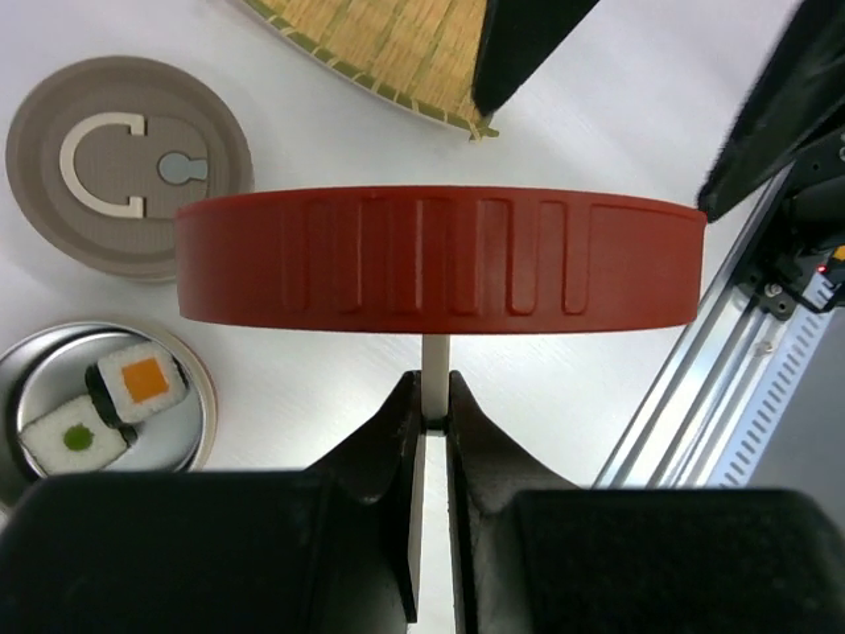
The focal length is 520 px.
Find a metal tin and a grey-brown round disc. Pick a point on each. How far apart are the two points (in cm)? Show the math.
Metal tin: at (42, 370), depth ≈ 29.1 cm
Grey-brown round disc: at (122, 139), depth ≈ 26.5 cm
Gap in the image plane ≈ 13.7 cm
Depth gap = 29.1 - 26.5 = 2.6 cm
Distance = sqrt(gap in the image plane^2 + depth gap^2) = sqrt(13.7^2 + 2.6^2) = 13.9 cm
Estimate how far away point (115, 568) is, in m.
0.031
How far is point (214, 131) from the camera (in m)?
0.280
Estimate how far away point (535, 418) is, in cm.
39.5
